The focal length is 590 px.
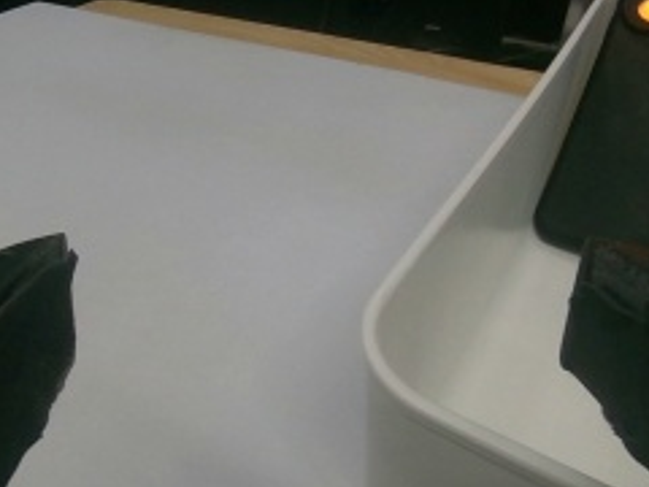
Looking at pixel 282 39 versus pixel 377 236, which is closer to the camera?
pixel 377 236

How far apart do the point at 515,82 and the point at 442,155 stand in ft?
0.57

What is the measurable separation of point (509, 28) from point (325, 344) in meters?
1.69

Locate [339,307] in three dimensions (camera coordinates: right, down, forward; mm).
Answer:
(6, 27, 258)

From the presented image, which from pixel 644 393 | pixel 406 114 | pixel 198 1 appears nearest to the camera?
pixel 644 393

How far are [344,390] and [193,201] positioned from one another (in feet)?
0.48

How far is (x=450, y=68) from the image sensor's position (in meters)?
0.51

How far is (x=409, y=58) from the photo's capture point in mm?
530

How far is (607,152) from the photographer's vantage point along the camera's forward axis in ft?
0.91

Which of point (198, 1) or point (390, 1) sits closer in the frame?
point (198, 1)

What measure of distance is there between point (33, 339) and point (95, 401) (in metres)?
0.15

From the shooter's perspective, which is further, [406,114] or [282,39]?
[282,39]

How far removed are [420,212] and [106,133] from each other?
0.21 metres

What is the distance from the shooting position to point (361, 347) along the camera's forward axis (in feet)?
0.79

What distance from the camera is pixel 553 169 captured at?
0.28 metres

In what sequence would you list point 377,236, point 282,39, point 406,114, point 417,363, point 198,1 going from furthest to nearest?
1. point 198,1
2. point 282,39
3. point 406,114
4. point 377,236
5. point 417,363

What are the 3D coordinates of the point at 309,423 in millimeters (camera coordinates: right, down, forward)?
(-6, 65, 213)

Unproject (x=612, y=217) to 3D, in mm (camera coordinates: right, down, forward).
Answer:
(124, -11, 271)

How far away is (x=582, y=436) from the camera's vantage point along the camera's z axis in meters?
0.21

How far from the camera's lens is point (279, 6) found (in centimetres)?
157.5

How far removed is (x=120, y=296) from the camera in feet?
0.85

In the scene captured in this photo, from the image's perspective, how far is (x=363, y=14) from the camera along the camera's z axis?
1.79 meters

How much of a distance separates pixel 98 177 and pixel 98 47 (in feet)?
0.75
